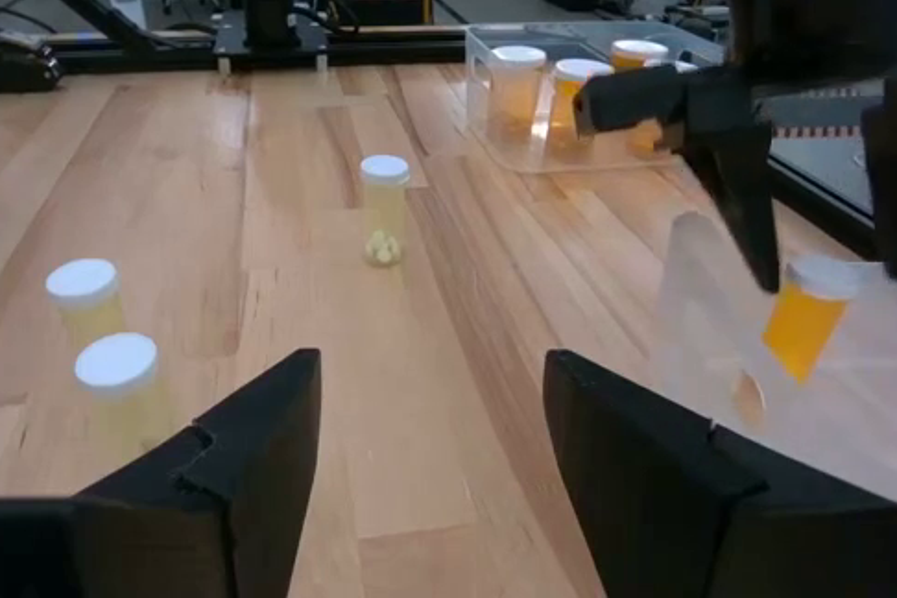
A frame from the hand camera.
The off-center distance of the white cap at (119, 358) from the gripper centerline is 10.3cm left.
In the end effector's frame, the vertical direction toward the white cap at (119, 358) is down.
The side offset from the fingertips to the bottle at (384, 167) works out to 1.2cm left.
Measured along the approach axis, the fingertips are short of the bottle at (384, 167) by 23.8cm.
